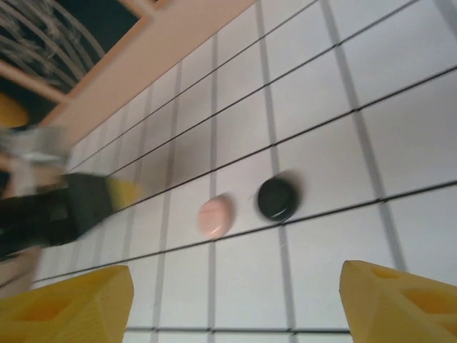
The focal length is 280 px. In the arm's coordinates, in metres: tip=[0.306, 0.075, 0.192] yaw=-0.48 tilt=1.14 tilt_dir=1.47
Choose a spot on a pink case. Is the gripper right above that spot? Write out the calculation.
Pink case: at (215, 217)
Spot straight below the gripper: (387, 313)
Gap right in the image ≈ -0.159 m
Gap up in the image ≈ 0.115 m
Image right, in the arm's axes = (cos(yaw), sin(yaw)) = (cos(-0.48), sin(-0.48)) = (0.887, -0.462)
Image up, in the arm's axes = (-sin(yaw), cos(yaw)) = (0.462, 0.887)
Move = gap right × image right + gap up × image up = -0.159 × (0.887, -0.462) + 0.115 × (0.462, 0.887) = (-0.088, 0.175) m
New position = tip + move = (0.306, 0.075) + (-0.088, 0.175) = (0.218, 0.250) m
Distance to move = √((-0.088)² + 0.175²) = 0.196 m
Lined up (within 0.02 m)? 0.196 ≥ 0.02, so no
